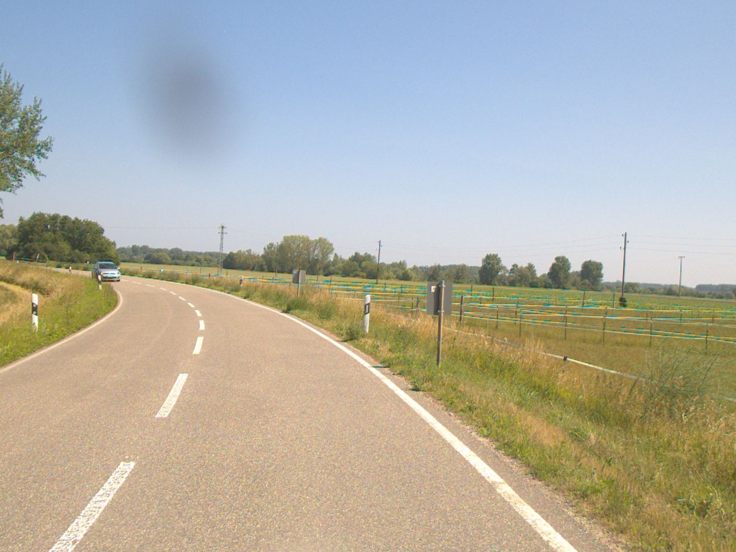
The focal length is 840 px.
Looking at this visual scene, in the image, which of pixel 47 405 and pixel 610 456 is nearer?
pixel 610 456

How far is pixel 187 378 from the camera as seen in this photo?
1188 centimetres

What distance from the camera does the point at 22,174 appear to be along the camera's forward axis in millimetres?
51785

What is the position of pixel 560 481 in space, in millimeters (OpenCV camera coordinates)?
(1430, 1455, 6315)

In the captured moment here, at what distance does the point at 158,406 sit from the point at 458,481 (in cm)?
436

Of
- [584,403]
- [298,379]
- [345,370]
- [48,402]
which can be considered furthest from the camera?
[345,370]

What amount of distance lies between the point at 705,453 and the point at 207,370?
744 centimetres

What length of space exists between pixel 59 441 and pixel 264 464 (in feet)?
6.96

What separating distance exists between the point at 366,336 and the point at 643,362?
866cm

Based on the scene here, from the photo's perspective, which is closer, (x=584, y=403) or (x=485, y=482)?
(x=485, y=482)

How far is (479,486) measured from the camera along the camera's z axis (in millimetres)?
6031

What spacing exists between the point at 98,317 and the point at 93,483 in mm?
20621

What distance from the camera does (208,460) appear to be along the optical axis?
6.71m

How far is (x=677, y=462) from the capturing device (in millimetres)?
7684

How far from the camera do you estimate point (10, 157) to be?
5111 centimetres

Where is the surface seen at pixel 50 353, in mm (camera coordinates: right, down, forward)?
(-5910, 1378, 15530)

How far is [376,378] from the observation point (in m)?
11.9

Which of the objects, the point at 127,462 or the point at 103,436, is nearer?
the point at 127,462

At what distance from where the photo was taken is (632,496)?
551 centimetres

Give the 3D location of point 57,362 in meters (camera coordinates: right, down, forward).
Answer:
(-5.19, 1.38, 13.91)

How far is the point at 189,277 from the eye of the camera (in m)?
61.1

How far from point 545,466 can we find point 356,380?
5.50m

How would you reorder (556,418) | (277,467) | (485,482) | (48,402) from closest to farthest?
(485,482) → (277,467) → (556,418) → (48,402)
